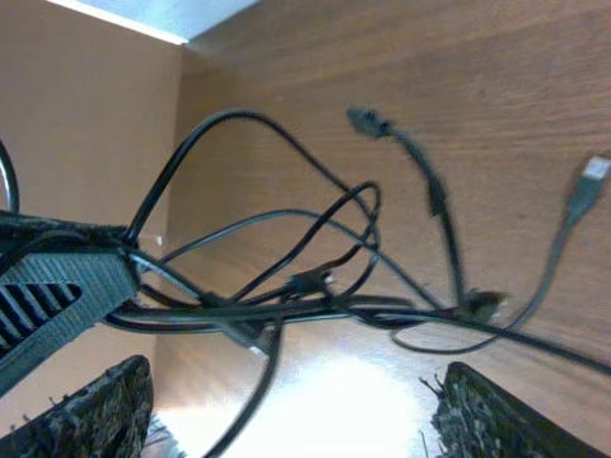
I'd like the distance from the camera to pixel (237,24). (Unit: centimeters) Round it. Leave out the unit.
71

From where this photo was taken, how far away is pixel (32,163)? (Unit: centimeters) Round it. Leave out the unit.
74

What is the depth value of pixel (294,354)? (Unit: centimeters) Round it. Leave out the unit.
54

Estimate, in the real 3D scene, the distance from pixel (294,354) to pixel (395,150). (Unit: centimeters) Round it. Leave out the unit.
29

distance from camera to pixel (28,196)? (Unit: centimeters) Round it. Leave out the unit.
74

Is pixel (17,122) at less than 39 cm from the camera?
no

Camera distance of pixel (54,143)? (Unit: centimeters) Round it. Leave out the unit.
75

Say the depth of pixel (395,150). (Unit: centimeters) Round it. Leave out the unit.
43

